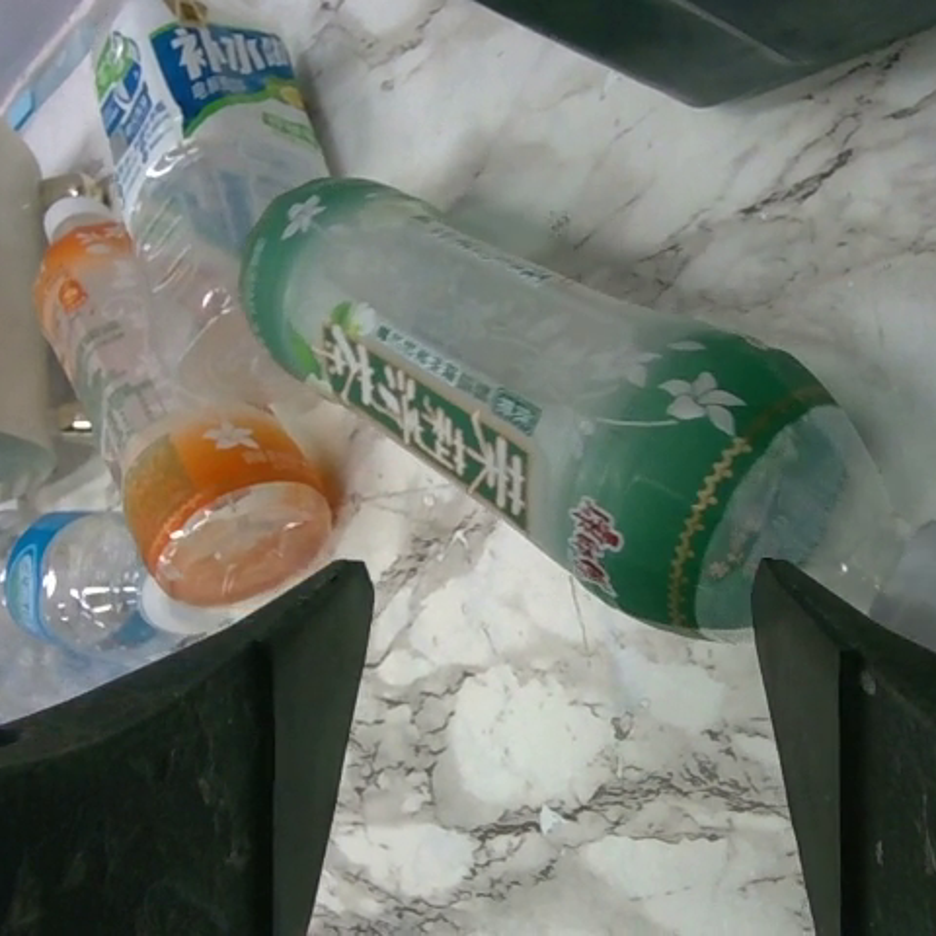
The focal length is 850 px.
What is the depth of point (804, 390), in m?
0.153
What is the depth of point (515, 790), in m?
0.260
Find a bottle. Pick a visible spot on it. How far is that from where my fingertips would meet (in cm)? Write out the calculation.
Where the fingertips would meet: at (556, 578), depth ≈ 14.9 cm
Bottle: at (638, 429), depth ≈ 15.1 cm
Forward = object depth - fingertip depth = 15.1 - 14.9 = 0.2 cm
Right of the fingertips ≈ 1.5 cm
Down from the fingertips ≈ -2.6 cm
Distance = √(forward² + right² + down²) = √(0.2² + 1.5² + (-2.6)²) = 3.0 cm
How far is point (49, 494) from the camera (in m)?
0.452
